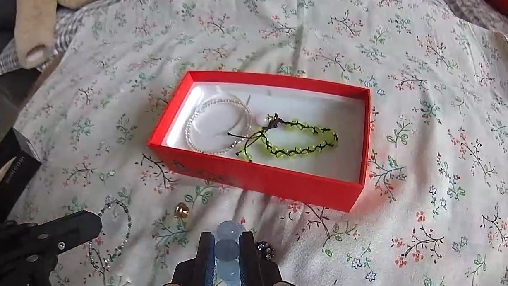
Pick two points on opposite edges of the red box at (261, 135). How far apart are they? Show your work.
True span ≈ 10.7 cm
Edges: (250, 190), (275, 75)
Span in the image = √((275 − 250)² + (190 − 75)²) = 118 px
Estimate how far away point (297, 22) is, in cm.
34.9
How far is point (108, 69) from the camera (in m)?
0.371
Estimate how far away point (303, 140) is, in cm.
20.2
